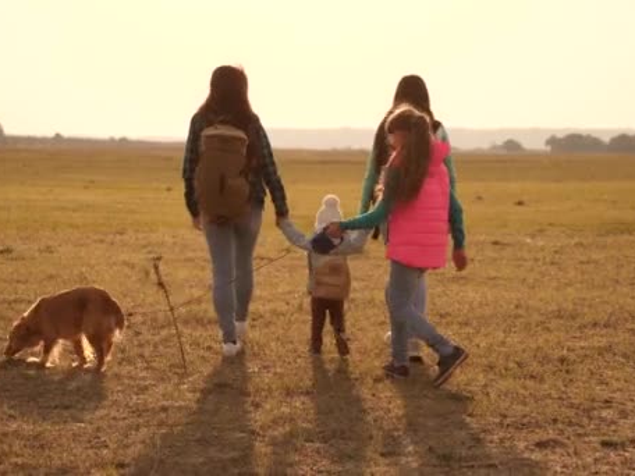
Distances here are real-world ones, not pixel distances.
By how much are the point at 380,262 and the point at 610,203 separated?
21.2 meters

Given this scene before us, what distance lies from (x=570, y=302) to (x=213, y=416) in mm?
6482

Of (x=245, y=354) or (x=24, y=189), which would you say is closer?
(x=245, y=354)

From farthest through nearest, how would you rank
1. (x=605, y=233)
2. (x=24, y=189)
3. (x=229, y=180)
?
(x=24, y=189) > (x=605, y=233) > (x=229, y=180)

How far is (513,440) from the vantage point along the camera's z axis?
6217 millimetres

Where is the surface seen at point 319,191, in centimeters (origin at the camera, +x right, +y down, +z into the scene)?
(10, -226, 4589)

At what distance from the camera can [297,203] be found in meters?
36.0

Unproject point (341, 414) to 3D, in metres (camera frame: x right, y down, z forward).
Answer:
(0.17, 1.25, 6.72)

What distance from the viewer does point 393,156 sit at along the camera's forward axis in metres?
7.08

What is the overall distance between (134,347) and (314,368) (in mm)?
1893

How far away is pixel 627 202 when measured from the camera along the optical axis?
35794 millimetres

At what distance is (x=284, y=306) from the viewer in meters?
11.3

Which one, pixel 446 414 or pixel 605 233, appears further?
pixel 605 233

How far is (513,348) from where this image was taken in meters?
8.99

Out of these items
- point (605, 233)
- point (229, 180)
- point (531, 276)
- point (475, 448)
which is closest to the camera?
point (475, 448)

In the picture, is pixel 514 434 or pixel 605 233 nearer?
pixel 514 434

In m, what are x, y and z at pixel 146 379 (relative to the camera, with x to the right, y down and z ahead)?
(-1.39, 1.16, 7.78)

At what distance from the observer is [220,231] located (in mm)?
7971

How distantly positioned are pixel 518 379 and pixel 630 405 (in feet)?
3.31

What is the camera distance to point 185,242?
19710mm

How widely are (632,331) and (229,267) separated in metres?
4.56

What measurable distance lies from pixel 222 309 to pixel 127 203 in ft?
85.7

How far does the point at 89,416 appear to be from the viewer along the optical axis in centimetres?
665
